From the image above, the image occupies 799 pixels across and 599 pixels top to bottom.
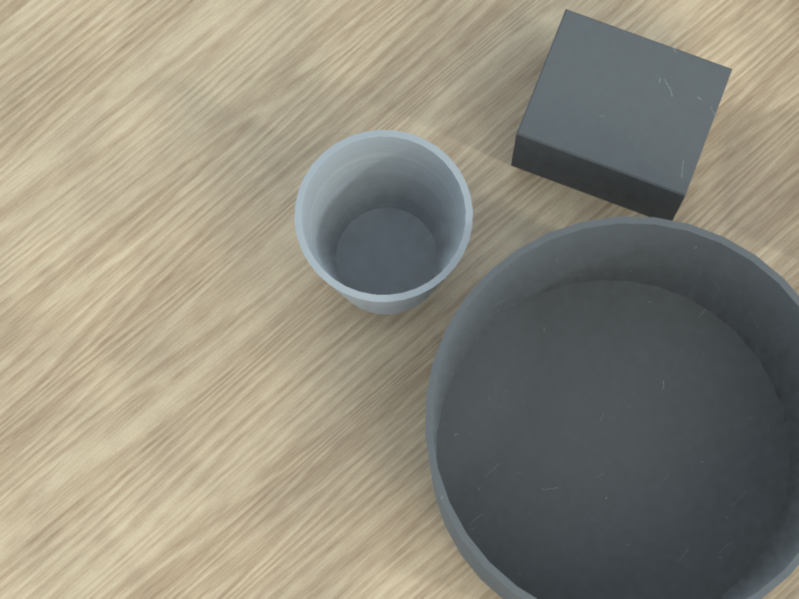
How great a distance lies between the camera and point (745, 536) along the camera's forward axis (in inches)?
31.85

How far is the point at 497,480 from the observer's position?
816mm

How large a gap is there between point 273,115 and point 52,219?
0.375 feet

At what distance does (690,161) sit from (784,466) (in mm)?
143

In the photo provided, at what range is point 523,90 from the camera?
86.0 cm

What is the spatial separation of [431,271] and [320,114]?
0.306ft

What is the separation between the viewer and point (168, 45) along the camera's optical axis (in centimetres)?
86.7

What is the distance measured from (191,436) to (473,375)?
5.15 inches

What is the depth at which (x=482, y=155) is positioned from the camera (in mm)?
853

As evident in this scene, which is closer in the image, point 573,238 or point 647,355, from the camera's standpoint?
point 573,238

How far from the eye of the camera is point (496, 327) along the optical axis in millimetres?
831

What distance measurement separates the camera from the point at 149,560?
0.814 meters

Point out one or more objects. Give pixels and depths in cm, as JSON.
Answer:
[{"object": "cup", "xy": [384, 219], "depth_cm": 84.3}]

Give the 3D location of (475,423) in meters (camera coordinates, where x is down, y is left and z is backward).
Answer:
(0.056, -0.034, -0.821)

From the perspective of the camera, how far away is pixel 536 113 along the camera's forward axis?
806mm

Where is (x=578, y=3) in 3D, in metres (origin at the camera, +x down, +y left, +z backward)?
(-0.142, -0.086, -0.870)

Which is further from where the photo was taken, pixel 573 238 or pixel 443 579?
pixel 443 579
